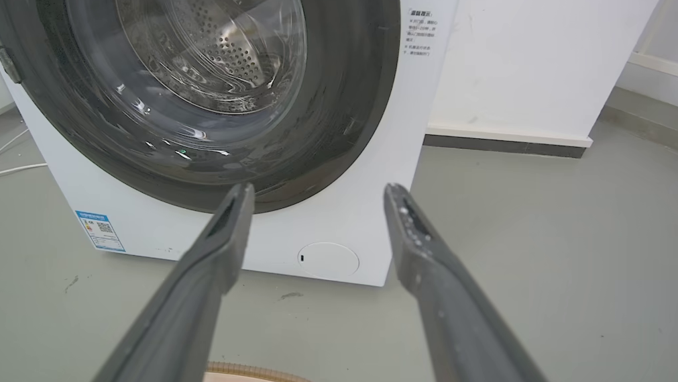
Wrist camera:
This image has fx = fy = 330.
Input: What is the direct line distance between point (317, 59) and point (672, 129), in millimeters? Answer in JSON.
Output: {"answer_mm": 1519}
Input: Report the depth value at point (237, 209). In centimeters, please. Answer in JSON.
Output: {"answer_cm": 9.6}
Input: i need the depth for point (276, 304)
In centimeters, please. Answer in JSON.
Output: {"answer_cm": 65.8}
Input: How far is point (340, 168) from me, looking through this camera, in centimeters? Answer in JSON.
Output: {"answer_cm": 41.4}
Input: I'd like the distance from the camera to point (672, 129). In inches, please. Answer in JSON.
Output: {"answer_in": 48.3}
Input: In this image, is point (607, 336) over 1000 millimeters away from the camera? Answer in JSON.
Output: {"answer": false}
